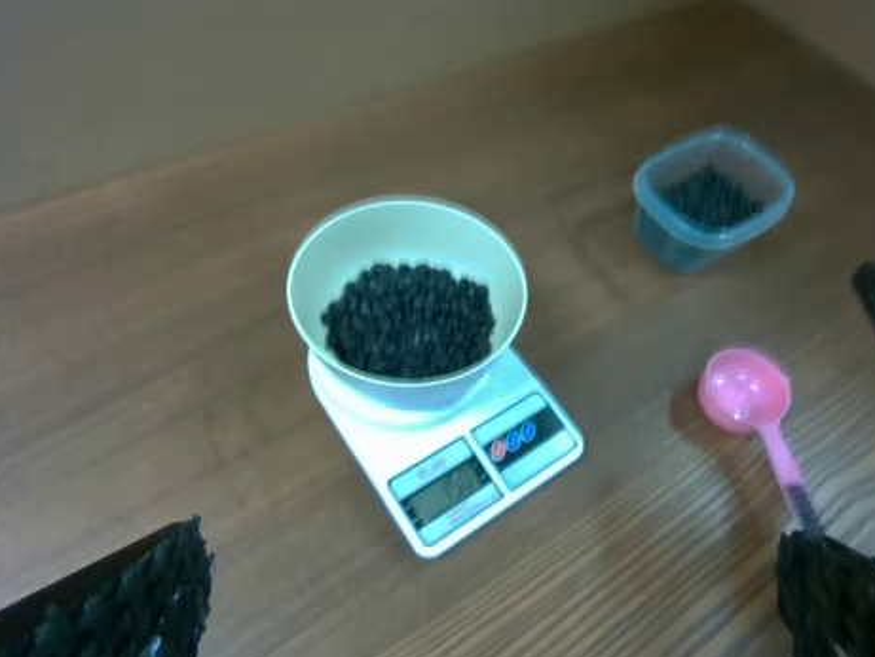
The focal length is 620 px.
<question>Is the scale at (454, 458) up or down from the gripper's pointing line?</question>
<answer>Move the gripper down.</answer>
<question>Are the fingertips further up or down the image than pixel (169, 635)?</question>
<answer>In the image, the fingertips appear further up.</answer>
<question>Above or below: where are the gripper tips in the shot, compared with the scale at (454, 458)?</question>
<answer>In the shot, the gripper tips are below the scale at (454, 458).</answer>
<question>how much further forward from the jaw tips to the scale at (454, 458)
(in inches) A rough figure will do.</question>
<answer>Approximately 12 in.</answer>
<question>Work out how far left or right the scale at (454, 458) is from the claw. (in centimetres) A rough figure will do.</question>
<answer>4 cm left, more or less.</answer>
